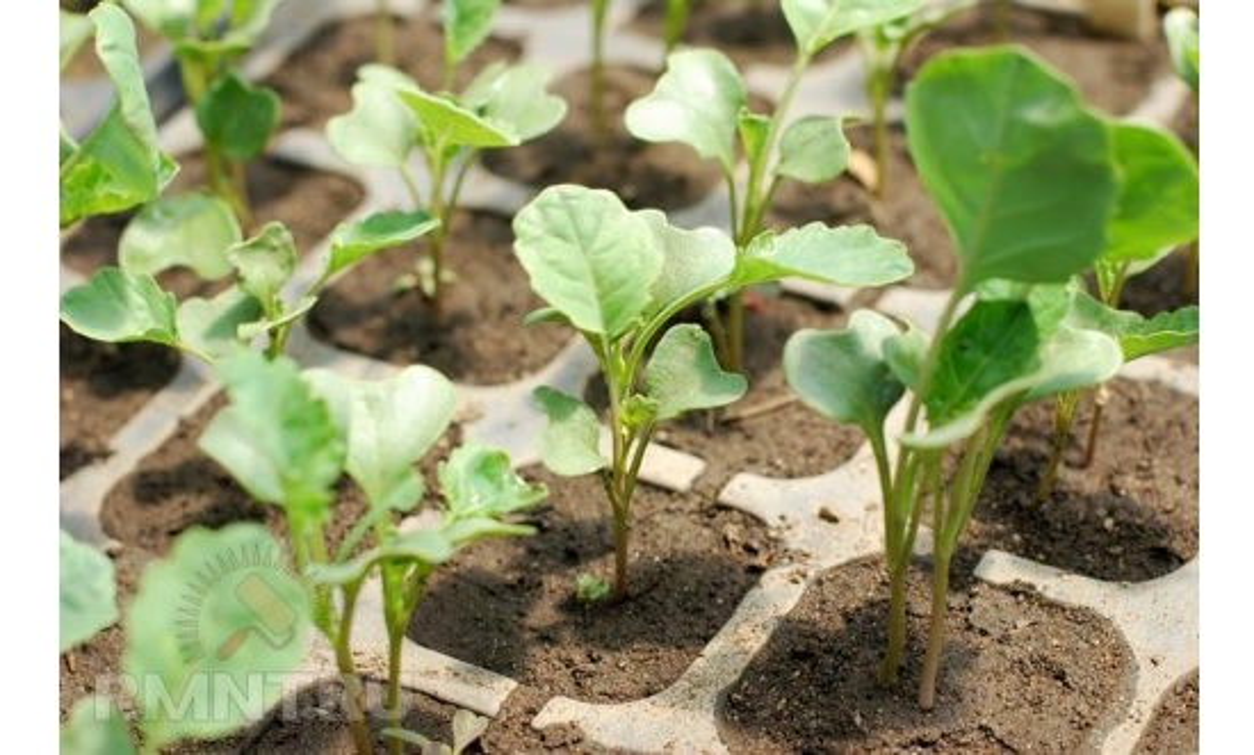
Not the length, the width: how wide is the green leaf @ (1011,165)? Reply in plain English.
38 mm, roughly.
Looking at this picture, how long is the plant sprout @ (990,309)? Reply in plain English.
Estimated 101 mm.
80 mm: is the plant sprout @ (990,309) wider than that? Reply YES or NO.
NO
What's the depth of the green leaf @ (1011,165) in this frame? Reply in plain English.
About 430 mm.
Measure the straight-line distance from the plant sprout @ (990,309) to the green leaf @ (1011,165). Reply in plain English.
41 mm
